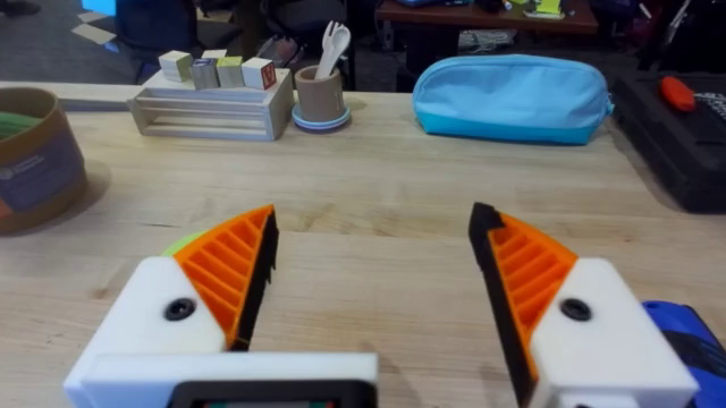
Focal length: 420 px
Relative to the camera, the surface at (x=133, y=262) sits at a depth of 14.8 inches.
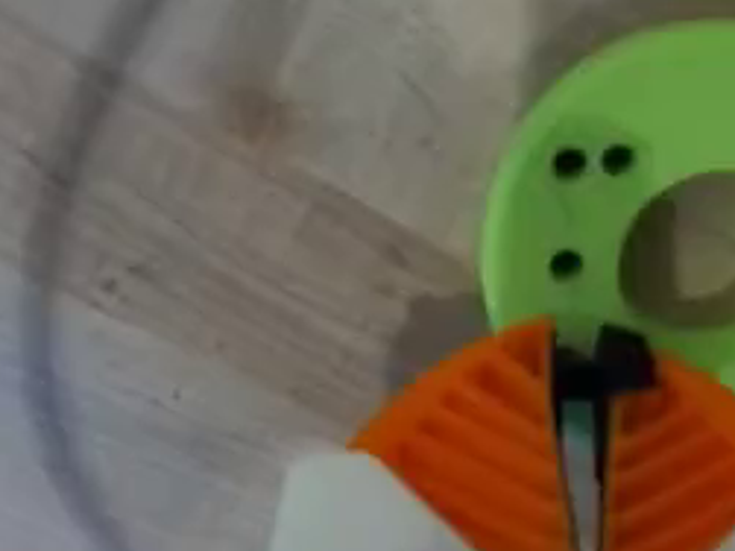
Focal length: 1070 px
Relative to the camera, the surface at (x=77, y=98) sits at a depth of 8.5 inches.
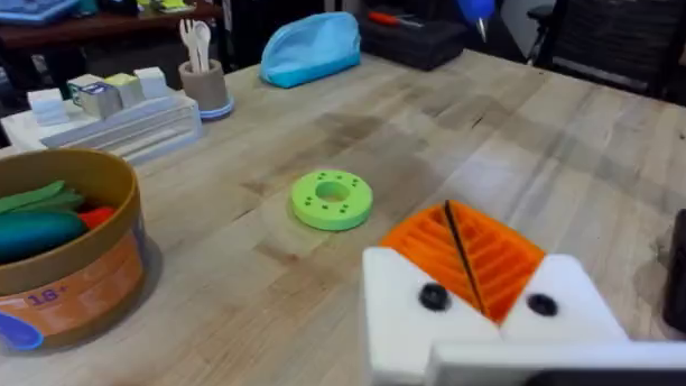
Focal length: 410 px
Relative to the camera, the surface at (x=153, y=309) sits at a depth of 13.1 inches.
